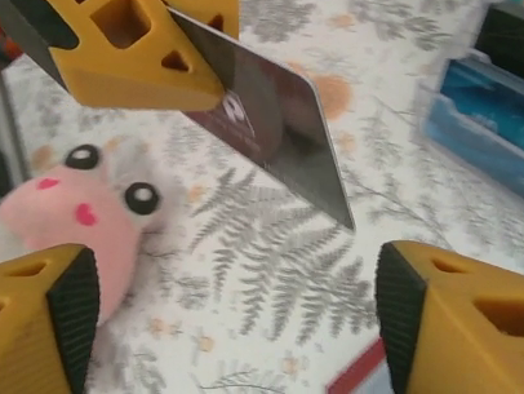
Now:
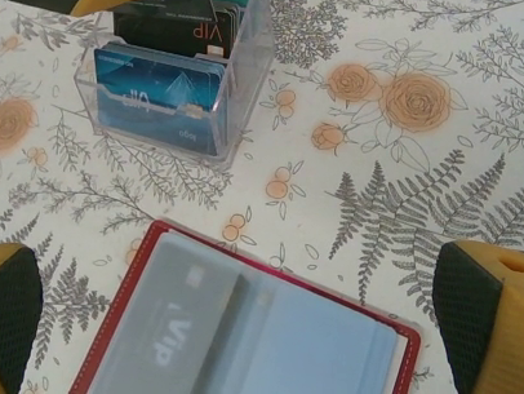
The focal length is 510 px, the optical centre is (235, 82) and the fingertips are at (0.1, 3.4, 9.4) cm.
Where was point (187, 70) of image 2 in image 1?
out of view
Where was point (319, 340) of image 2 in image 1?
out of view
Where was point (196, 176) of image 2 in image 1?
out of view
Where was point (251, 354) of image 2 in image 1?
out of view
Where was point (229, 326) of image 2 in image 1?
out of view
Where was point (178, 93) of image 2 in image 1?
out of view
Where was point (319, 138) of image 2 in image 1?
out of view
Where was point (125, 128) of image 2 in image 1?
[452, 149]
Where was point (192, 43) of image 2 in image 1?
out of view
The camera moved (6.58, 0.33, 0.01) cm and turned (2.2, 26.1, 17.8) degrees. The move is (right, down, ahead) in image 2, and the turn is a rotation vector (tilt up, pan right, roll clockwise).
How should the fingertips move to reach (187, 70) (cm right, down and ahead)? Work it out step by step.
Match in image 1: out of view, so can't triangulate
Depth by eye ≈ 30.0 cm
Right of the camera = (x - centre x) × depth / focal length = (187 - 235) × 30.0 / 510 = -2.8 cm
Down from the camera = (y - centre y) × depth / focal length = (70 - 82) × 30.0 / 510 = -0.7 cm
From the fingertips = (right, down, depth) - fingertips = (-2.8, -0.7, 30.0) - (0.1, 3.4, 9.4) = (-2.9, -4.1, 20.6) cm
Between the fingers? no
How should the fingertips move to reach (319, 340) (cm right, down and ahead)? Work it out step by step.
Match in image 1: out of view, so can't triangulate
Depth by eye ≈ 25.1 cm
Right of the camera = (x - centre x) × depth / focal length = (319 - 235) × 25.1 / 510 = 4.1 cm
Down from the camera = (y - centre y) × depth / focal length = (340 - 82) × 25.1 / 510 = 12.7 cm
From the fingertips = (right, down, depth) - fingertips = (4.1, 12.7, 25.1) - (0.1, 3.4, 9.4) = (4.0, 9.3, 15.7) cm
Between the fingers? no
